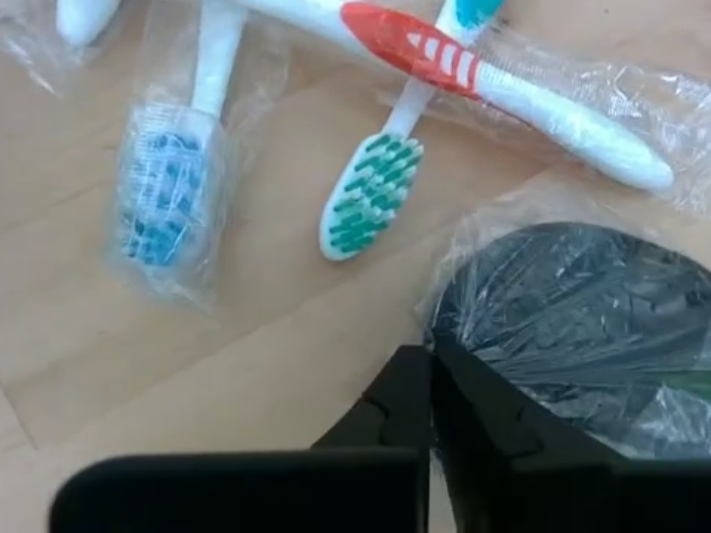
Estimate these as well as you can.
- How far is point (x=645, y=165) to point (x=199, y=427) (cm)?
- 11.4 centimetres
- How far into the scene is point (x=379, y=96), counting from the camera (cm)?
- 10.6 centimetres
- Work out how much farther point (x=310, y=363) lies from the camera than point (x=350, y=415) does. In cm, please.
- 3.4 centimetres
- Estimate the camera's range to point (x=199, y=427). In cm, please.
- 10.2 centimetres
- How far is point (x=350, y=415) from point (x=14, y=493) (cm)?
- 7.7 centimetres
